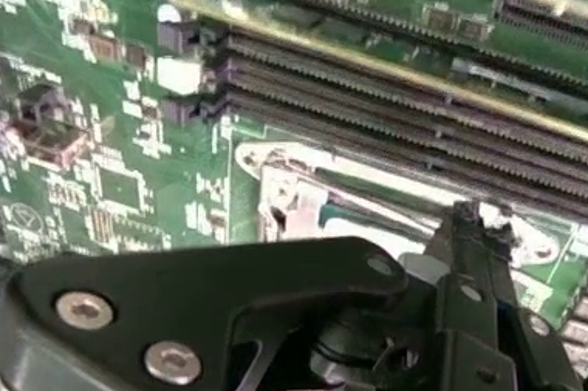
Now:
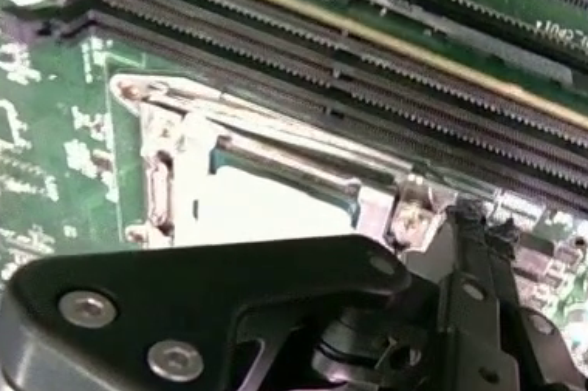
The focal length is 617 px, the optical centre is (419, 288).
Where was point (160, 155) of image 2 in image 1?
[274, 212]
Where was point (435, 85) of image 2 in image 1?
[521, 140]
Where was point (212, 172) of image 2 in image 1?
[321, 225]
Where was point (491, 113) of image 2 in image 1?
[570, 160]
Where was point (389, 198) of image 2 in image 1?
hidden
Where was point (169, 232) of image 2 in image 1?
hidden
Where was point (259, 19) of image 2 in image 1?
[372, 93]
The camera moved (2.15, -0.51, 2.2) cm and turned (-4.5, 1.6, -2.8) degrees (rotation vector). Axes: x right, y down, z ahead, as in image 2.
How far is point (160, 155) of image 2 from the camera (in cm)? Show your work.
Match in image 1: (274, 212)
Lens distortion: small
Without the rotation = (274, 212) rotated by (4.5, -1.6, 2.8) degrees = (259, 154)
Parallax in x = 259 − 160 = 99 px
Pixels from centre = 259 − 419 = -160 px
Depth = (focal length × move right − pixels from centre × move ahead) / parallax = (617 × 2.15 − (-160) × 2.2) / 99 = (1326.55 − (-352)) / 99 = 1678.55 / 99 = 17.0 cm
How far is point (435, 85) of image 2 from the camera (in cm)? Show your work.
Match in image 1: (521, 140)
Lens distortion: small
Without the rotation = (521, 140) rotated by (4.5, -1.6, 2.8) degrees = (514, 93)
Parallax in x = 514 − 435 = 79 px
Pixels from centre = 514 − 419 = 95 px
Depth = (focal length × move right − pixels from centre × move ahead) / parallax = (617 × 2.15 − 95 × 2.2) / 79 = (1326.55 − 209) / 79 = 1117.55 / 79 = 14.1 cm
